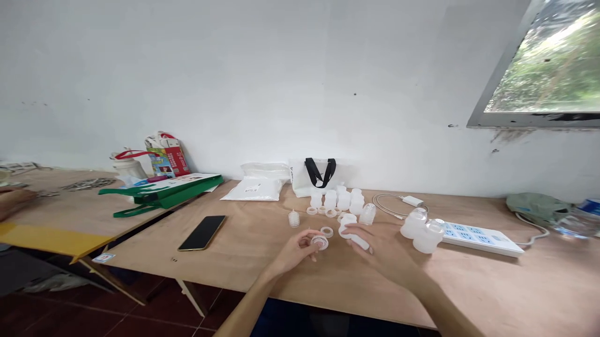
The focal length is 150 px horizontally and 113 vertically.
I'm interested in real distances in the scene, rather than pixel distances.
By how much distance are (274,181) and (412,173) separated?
677 millimetres

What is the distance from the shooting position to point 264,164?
0.837 metres

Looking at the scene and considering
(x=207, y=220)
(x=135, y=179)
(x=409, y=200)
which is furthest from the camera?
(x=135, y=179)

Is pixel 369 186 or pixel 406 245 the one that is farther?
pixel 369 186

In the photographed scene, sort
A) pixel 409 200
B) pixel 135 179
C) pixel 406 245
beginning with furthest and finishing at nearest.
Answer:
1. pixel 135 179
2. pixel 409 200
3. pixel 406 245

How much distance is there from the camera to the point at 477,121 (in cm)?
64.3

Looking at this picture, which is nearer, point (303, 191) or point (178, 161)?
point (303, 191)

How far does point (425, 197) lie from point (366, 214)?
17.66 inches

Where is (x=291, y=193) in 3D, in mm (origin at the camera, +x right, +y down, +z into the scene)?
(-67, 163, 767)

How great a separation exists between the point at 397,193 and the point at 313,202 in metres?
0.453

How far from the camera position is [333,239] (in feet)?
1.573

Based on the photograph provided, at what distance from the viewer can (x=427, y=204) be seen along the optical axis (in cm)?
68.0

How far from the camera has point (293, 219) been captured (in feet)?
1.742

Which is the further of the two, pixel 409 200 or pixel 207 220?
pixel 409 200

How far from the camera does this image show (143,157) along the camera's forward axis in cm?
86.2

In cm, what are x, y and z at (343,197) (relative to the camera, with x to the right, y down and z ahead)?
(16.6, 15.5, 63.4)

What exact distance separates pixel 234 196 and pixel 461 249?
33.59 inches

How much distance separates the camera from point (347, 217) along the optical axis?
45.2 cm

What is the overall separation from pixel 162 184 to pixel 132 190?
0.319 ft

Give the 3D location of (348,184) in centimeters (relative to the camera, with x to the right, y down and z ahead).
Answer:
(23.3, 10.0, 78.5)

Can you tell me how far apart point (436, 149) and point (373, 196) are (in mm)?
388

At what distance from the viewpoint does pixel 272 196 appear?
674 mm

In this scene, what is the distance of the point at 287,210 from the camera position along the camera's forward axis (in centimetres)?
63.5
